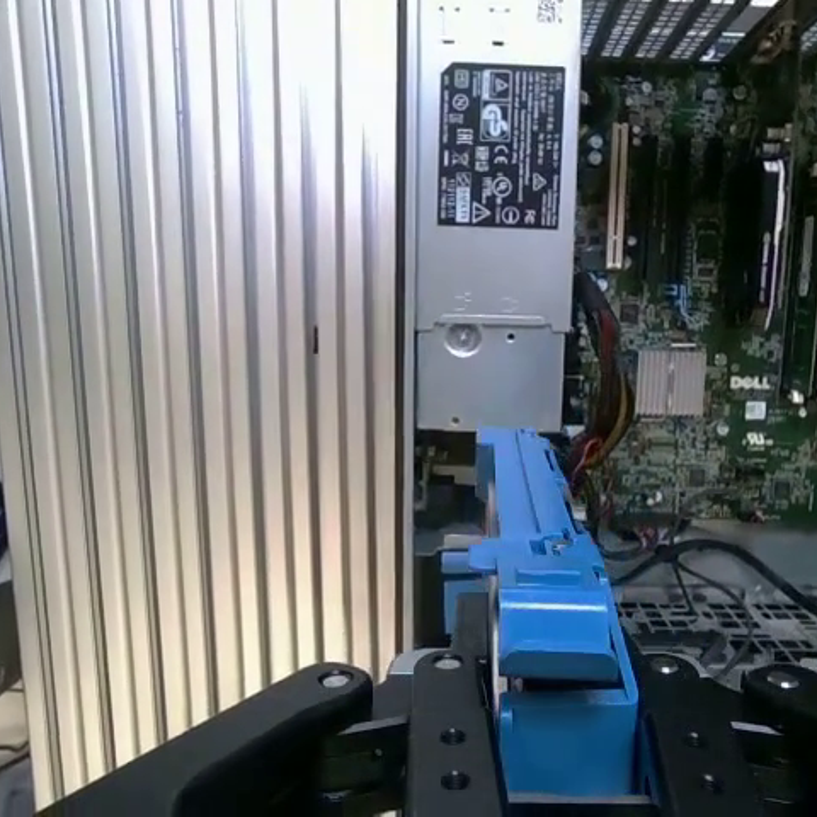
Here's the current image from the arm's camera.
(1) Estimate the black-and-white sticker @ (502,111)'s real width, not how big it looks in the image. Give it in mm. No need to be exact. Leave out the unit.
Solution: 51
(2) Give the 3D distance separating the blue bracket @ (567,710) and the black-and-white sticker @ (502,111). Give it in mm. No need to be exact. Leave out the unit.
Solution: 247
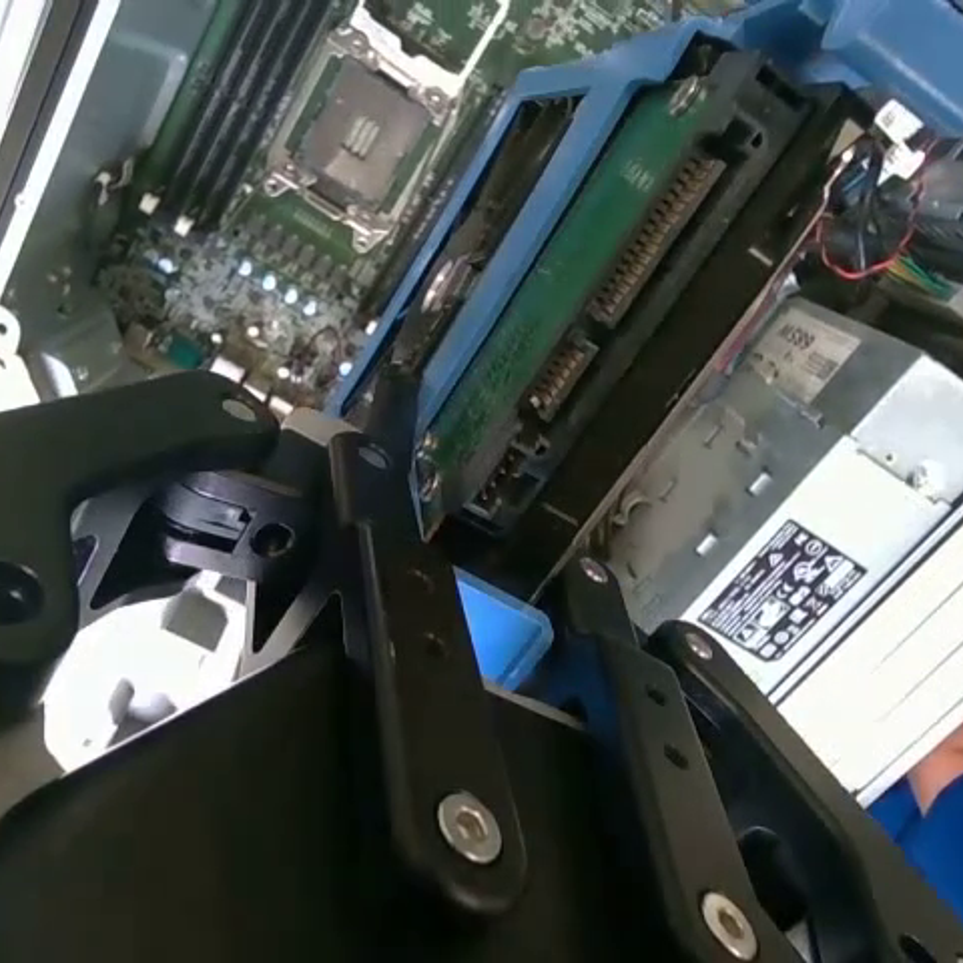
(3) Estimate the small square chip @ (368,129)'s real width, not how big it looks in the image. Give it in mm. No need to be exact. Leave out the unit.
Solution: 50
